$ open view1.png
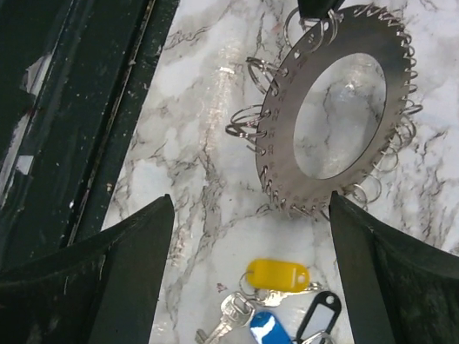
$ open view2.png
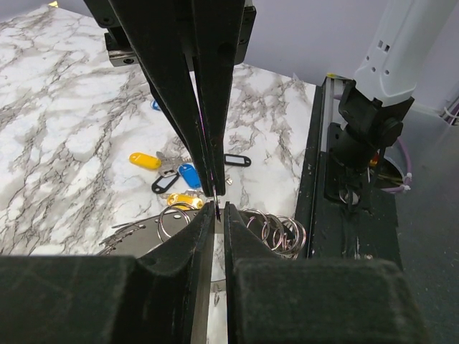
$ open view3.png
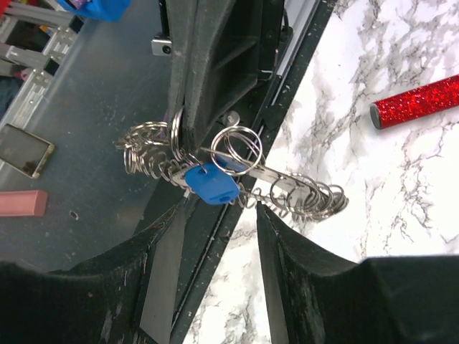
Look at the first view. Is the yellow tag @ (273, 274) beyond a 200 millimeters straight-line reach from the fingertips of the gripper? No.
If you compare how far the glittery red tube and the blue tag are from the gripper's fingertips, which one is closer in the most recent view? The blue tag.
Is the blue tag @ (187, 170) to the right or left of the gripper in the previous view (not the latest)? Left.
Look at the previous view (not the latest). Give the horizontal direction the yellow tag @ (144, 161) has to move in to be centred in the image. Right.
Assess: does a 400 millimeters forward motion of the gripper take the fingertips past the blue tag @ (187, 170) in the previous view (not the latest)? Yes.
